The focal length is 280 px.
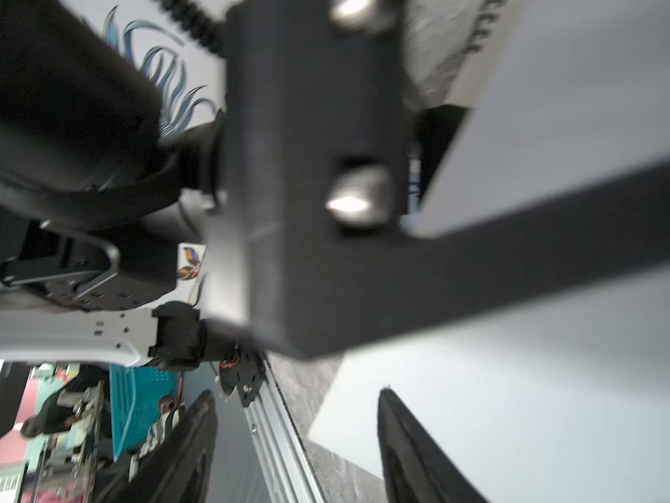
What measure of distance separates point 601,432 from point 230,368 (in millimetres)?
427

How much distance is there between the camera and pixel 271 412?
1.228 feet

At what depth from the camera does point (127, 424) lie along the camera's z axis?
2.107ft

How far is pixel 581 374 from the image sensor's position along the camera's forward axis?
0.549 feet

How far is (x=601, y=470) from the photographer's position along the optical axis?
0.158 metres

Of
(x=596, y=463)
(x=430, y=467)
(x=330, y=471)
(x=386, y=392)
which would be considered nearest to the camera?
(x=430, y=467)

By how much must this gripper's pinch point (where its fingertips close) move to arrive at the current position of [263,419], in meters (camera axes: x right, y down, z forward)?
(-0.090, 0.169, 0.291)

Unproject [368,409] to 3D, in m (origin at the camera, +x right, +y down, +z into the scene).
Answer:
(0.028, 0.132, 0.261)

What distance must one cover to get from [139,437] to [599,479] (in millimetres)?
894

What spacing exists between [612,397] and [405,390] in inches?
4.66

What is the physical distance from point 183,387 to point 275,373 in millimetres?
425

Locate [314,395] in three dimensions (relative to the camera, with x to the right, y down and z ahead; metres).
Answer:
(-0.026, 0.149, 0.317)

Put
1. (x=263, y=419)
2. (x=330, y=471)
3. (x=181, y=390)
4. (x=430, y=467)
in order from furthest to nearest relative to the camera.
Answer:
(x=181, y=390)
(x=263, y=419)
(x=330, y=471)
(x=430, y=467)

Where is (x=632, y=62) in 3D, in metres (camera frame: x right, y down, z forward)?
(0.155, -0.093, 0.169)

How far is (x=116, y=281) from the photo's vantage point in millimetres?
142

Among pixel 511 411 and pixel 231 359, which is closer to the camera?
pixel 511 411

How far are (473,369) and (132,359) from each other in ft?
1.209

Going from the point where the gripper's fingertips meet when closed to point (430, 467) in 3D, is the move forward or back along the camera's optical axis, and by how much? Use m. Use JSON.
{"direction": "back", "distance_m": 0.028}

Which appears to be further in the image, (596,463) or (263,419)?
(263,419)

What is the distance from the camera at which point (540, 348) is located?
181mm

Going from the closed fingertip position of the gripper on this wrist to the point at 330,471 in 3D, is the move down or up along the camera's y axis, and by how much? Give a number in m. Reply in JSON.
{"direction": "down", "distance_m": 0.155}

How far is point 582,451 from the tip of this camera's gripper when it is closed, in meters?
0.159

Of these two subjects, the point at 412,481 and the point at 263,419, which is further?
the point at 263,419

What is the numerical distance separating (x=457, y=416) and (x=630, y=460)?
79 mm

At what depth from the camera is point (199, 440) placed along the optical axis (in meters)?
0.071

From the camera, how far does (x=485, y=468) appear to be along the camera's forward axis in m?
0.192

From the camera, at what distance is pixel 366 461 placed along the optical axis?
256 mm
